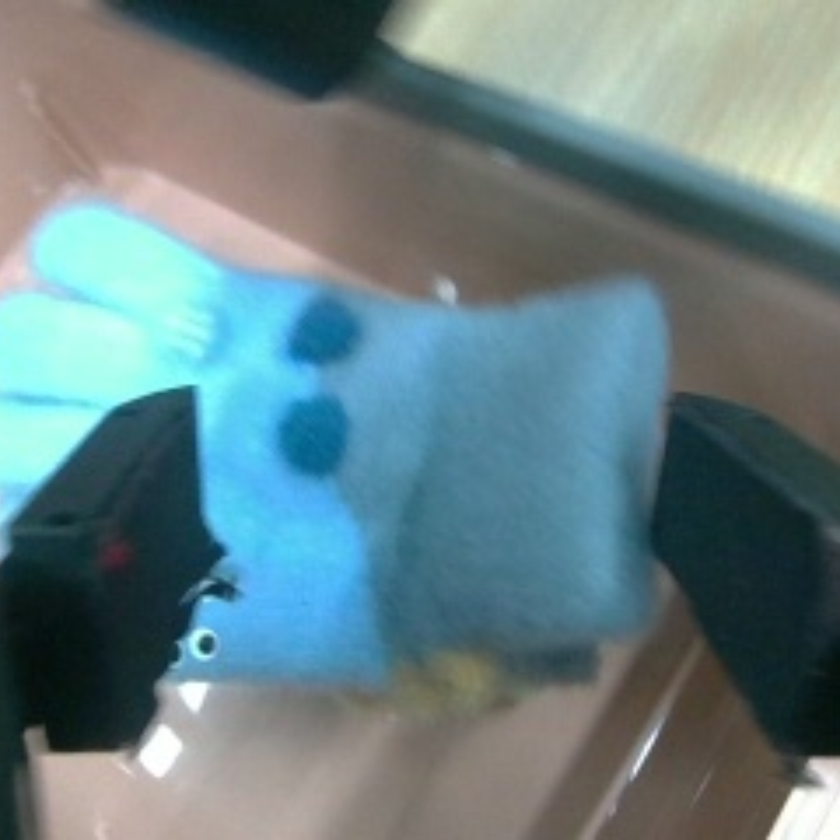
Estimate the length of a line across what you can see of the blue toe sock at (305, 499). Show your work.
Actual span ≈ 7.2 cm
Edges: (279, 682), (337, 284)
Apparent span = √((337 − 279)² + (682 − 284)²) = 402 px
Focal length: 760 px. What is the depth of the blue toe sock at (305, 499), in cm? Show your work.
Distance = focal length × actual span ÷ apparent span = 760 × 7.2 ÷ 402 = 13.6 cm
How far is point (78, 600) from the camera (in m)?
0.070
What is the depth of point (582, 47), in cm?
22.9
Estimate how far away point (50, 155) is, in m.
0.247
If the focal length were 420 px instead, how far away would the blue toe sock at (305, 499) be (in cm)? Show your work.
Distance = focal length × actual span ÷ apparent span = 420 × 7.2 ÷ 402 = 7.5 cm
